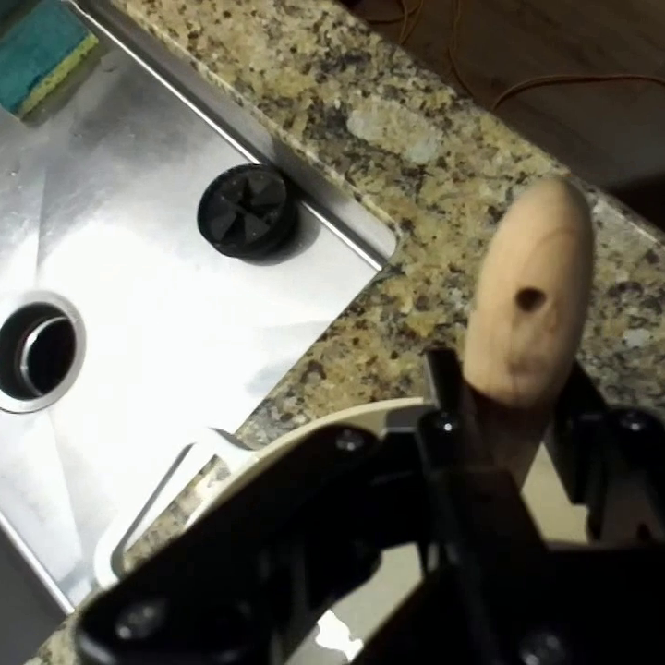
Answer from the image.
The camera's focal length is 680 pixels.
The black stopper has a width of 0.09 m.
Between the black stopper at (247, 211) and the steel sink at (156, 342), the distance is 0.14 m.
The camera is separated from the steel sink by 0.59 m.
